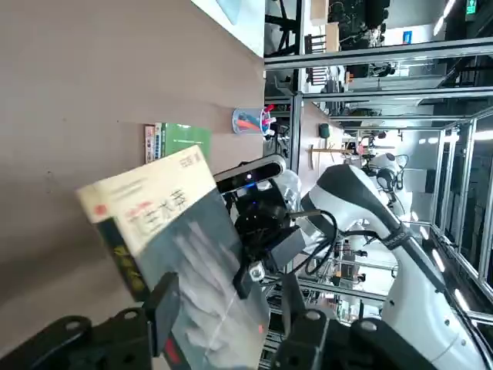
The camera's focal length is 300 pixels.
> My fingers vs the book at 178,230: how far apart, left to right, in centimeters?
left by 6 centimeters
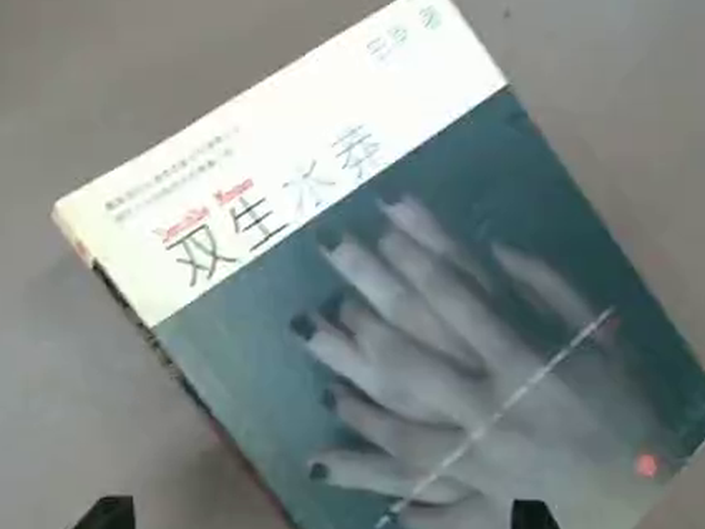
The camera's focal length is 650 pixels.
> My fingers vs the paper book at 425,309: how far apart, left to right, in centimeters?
right by 3 centimeters
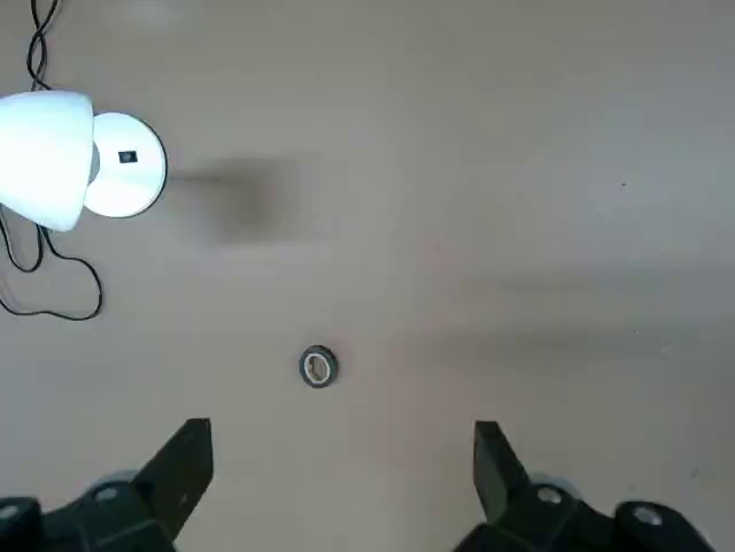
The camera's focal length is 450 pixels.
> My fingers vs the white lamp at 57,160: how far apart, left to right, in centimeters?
left by 22 centimeters
